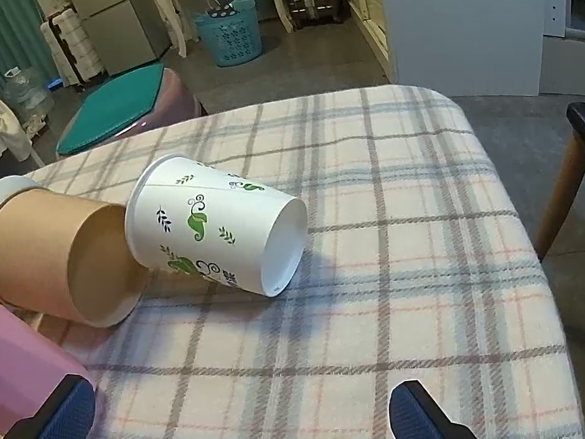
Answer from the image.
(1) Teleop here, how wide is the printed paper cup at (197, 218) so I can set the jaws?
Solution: It measures about 5.5 centimetres.
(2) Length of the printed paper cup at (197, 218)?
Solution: About 9.7 centimetres, I think.
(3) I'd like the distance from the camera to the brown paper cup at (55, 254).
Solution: I'd estimate 18.1 centimetres.
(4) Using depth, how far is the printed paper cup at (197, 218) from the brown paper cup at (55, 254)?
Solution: Around 7.6 centimetres, point to point.
